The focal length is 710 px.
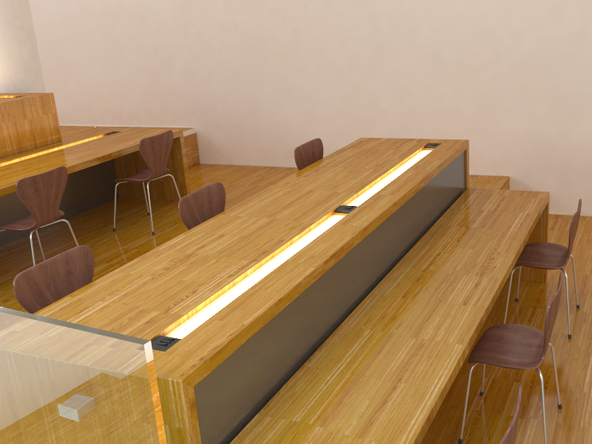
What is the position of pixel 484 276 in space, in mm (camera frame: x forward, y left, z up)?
(3217, -864, -248)

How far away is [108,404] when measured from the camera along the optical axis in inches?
75.7

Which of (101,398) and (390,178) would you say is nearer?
(101,398)

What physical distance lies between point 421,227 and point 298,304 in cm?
146

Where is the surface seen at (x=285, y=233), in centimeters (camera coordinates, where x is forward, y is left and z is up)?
(304, 5, -5)

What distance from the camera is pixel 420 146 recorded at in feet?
14.8

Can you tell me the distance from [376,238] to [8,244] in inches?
125

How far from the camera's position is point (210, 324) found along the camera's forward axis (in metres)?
2.24

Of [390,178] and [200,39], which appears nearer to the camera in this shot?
[390,178]

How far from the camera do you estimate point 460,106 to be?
19.6 feet

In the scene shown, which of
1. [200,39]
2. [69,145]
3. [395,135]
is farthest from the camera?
[200,39]

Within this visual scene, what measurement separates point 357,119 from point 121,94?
8.79ft

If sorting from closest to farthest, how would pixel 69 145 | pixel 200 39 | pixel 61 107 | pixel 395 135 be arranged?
pixel 69 145, pixel 395 135, pixel 200 39, pixel 61 107

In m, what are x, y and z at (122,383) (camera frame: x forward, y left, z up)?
(1.87, 0.45, -0.42)

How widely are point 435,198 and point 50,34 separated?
17.7ft

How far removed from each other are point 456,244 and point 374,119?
291 cm

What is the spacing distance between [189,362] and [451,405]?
5.65ft

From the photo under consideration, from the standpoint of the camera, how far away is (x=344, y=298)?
2.93 m

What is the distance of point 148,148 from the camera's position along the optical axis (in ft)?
16.6

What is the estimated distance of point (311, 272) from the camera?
2.60 m

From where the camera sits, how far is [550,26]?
17.9 ft

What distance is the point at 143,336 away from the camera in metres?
2.20

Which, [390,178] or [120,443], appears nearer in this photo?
[120,443]
